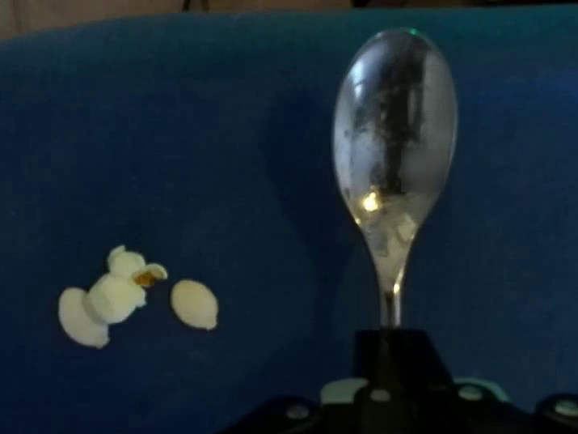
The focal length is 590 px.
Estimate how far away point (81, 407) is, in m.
0.190
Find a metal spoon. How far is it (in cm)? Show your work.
Location: (397, 94)
Opposite edges: (336, 176), (445, 180)
Size in the image = √((445 − 336)² + (180 − 176)²) = 109 px
Physical size ≈ 3.1 cm
Depth = focal length × physical size ÷ size in the image = 590 × 3.1 ÷ 109 = 16.8 cm
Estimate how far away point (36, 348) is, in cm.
18.6
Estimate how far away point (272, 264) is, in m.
0.189
